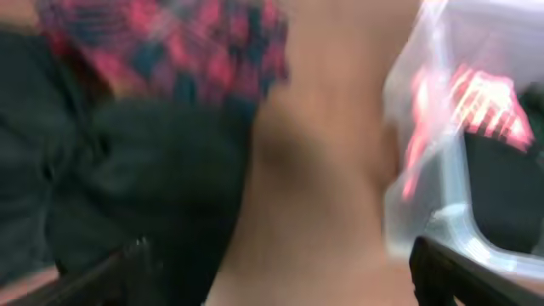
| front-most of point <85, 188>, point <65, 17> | point <85, 188> |
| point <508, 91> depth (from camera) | 355mm |
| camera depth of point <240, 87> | 309mm |
